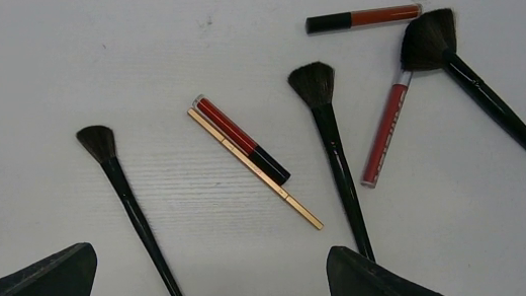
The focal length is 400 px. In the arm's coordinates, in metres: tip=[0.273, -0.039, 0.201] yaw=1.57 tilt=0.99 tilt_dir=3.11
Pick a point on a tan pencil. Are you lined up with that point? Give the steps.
Tan pencil: pixel (257, 170)
Spot straight below the gripper: (209, 250)
Gap right in the image: about 0.040 m
Gap up in the image: about 0.067 m
Image right, in the arm's axes = (cos(yaw), sin(yaw)) = (cos(1.57), sin(1.57)) = (0.001, 1.000)
Image up, in the arm's axes = (-sin(yaw), cos(yaw)) = (-1.000, 0.001)
Move = gap right * image right + gap up * image up = 0.040 * (0.001, 1.000) + 0.067 * (-1.000, 0.001) = (-0.067, 0.040) m
Goal = tip + move = (0.273, -0.039) + (-0.067, 0.040) = (0.206, 0.001) m
Distance to move = sqrt((-0.067)^2 + 0.040^2) = 0.078 m
Lined up (within 0.02 m)? 0.078 >= 0.02, so no
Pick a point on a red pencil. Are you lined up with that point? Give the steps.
Red pencil: pixel (242, 140)
Spot straight below the gripper: (209, 250)
Gap right in the image: about 0.027 m
Gap up in the image: about 0.091 m
Image right, in the arm's axes = (cos(yaw), sin(yaw)) = (cos(1.57), sin(1.57)) = (0.001, 1.000)
Image up, in the arm's axes = (-sin(yaw), cos(yaw)) = (-1.000, 0.001)
Move = gap right * image right + gap up * image up = 0.027 * (0.001, 1.000) + 0.091 * (-1.000, 0.001) = (-0.091, 0.027) m
Goal = tip + move = (0.273, -0.039) + (-0.091, 0.027) = (0.182, -0.012) m
Distance to move = sqrt((-0.091)^2 + 0.027^2) = 0.095 m
Lined up (within 0.02 m)? 0.095 >= 0.02, so no
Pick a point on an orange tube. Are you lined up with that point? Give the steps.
Orange tube: pixel (366, 18)
Spot straight below the gripper: (209, 250)
Gap right in the image: about 0.136 m
Gap up in the image: about 0.200 m
Image right, in the arm's axes = (cos(yaw), sin(yaw)) = (cos(1.57), sin(1.57)) = (0.001, 1.000)
Image up, in the arm's axes = (-sin(yaw), cos(yaw)) = (-1.000, 0.001)
Move = gap right * image right + gap up * image up = 0.136 * (0.001, 1.000) + 0.200 * (-1.000, 0.001) = (-0.200, 0.136) m
Goal = tip + move = (0.273, -0.039) + (-0.200, 0.136) = (0.073, 0.097) m
Distance to move = sqrt((-0.200)^2 + 0.136^2) = 0.242 m
Lined up (within 0.02 m)? 0.242 >= 0.02, so no
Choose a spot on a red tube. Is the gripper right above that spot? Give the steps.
Red tube: pixel (386, 130)
Spot straight below the gripper: (209, 250)
Gap right in the image: about 0.150 m
Gap up in the image: about 0.101 m
Image right, in the arm's axes = (cos(yaw), sin(yaw)) = (cos(1.57), sin(1.57)) = (0.001, 1.000)
Image up, in the arm's axes = (-sin(yaw), cos(yaw)) = (-1.000, 0.001)
Move = gap right * image right + gap up * image up = 0.150 * (0.001, 1.000) + 0.101 * (-1.000, 0.001) = (-0.101, 0.150) m
Goal = tip + move = (0.273, -0.039) + (-0.101, 0.150) = (0.172, 0.111) m
Distance to move = sqrt((-0.101)^2 + 0.150^2) = 0.181 m
Lined up (within 0.02 m)? 0.181 >= 0.02, so no
